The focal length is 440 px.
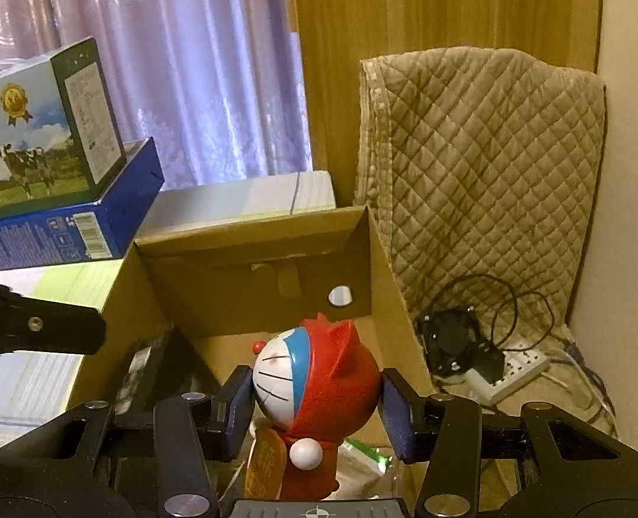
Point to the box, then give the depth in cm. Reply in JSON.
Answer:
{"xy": [258, 229], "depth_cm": 37.5}

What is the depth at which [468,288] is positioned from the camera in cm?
77.3

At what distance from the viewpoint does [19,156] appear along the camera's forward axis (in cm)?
48.2

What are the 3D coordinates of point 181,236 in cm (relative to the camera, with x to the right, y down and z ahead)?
(-11.9, -2.0, 37.3)

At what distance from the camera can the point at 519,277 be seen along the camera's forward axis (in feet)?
2.479

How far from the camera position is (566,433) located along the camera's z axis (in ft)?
0.255

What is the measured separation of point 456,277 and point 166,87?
120.0cm

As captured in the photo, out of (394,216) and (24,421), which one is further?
(394,216)

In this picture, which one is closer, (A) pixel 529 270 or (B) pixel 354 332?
(B) pixel 354 332

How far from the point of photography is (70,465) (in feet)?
0.194

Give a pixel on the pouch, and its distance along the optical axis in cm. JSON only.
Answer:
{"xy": [371, 460], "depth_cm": 27.5}

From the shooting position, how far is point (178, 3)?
123.9cm

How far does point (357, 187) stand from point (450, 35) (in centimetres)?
29.1

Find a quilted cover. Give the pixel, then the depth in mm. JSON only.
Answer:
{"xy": [484, 170], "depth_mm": 660}

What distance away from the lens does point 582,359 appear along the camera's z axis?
0.739 m

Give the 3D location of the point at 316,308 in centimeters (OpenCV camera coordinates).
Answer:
(-0.3, 4.8, 43.5)

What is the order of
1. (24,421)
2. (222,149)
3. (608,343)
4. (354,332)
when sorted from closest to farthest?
(354,332), (24,421), (608,343), (222,149)

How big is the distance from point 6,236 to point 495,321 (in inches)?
33.38

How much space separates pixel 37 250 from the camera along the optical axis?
56.8 centimetres

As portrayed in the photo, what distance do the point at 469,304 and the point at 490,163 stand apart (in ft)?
0.887
